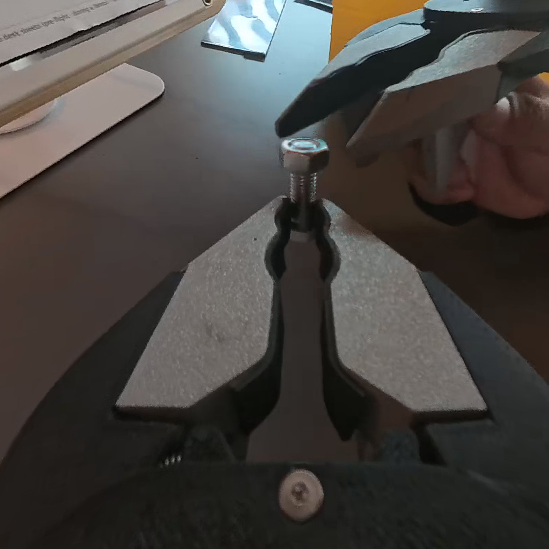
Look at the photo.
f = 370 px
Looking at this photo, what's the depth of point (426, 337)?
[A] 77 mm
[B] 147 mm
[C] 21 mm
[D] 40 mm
A
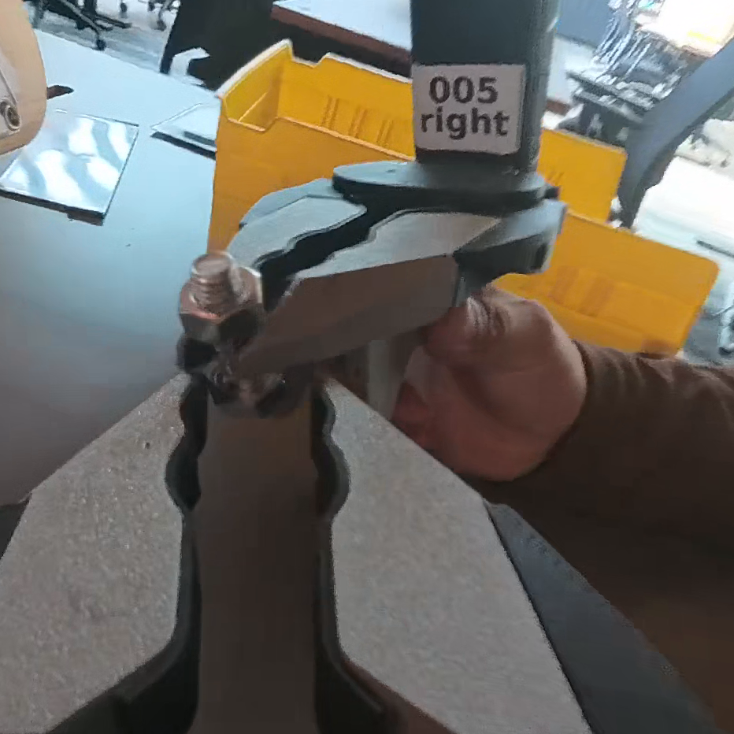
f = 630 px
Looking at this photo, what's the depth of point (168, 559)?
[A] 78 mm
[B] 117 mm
A
